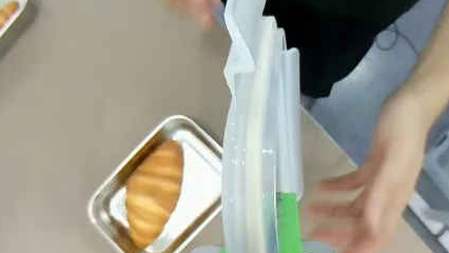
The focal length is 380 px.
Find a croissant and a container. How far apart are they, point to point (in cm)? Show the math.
Croissant: at (154, 185), depth: about 46.5 cm
Container: at (198, 206), depth: about 51.4 cm
Offset in the image plane: about 5.8 cm
Depth offset = 51.4 - 46.5 = 4.9 cm
Total distance = sqrt(offset in the image plane^2 + depth offset^2) = sqrt(5.8^2 + 4.9^2) = 7.6 cm
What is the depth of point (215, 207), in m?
0.517
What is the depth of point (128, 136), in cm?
51.3
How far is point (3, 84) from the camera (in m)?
0.498
